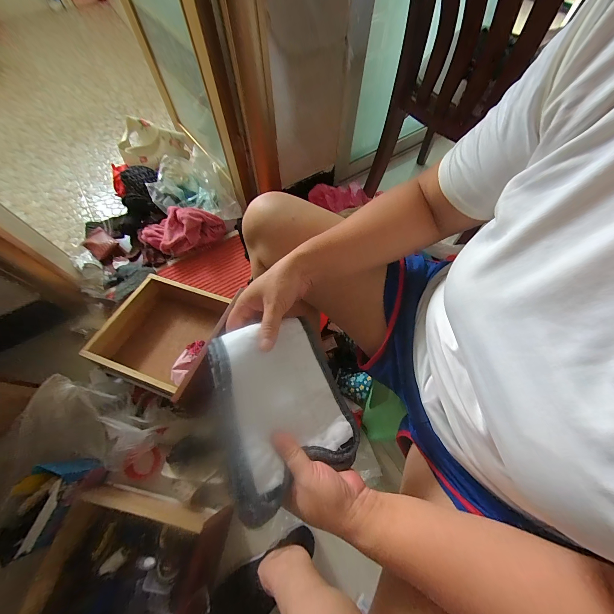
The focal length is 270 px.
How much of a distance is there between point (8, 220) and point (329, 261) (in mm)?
910

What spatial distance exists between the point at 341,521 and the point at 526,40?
73.6 centimetres

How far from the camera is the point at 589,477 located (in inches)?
5.60

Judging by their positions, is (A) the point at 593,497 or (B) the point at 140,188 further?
(B) the point at 140,188

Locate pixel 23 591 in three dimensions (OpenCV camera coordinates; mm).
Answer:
(-541, 544, 511)

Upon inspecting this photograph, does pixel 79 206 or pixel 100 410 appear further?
pixel 79 206

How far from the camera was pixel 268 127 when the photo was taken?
27.74 inches

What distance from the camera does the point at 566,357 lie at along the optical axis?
0.155 meters

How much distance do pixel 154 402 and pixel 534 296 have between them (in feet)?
2.565

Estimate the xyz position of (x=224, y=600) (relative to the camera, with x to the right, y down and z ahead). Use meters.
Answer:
(-0.158, 0.559, 0.509)

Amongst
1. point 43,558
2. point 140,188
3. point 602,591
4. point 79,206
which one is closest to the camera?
point 602,591

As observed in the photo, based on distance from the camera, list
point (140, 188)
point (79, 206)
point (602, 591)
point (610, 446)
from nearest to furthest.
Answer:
point (610, 446)
point (602, 591)
point (140, 188)
point (79, 206)

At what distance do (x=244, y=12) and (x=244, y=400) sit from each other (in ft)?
1.969

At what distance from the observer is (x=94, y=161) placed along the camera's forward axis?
1207 mm

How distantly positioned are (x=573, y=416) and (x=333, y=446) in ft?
0.701

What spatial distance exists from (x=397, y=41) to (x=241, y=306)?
3.008ft

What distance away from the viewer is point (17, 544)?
471 mm

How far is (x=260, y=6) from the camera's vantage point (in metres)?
0.474

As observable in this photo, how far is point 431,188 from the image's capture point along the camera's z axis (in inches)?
12.76

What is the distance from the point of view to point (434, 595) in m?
0.220

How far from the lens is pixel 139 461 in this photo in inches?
25.08

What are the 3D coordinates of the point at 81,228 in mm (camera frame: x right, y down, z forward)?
(-851, -297, 1008)

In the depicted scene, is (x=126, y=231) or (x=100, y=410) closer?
(x=100, y=410)
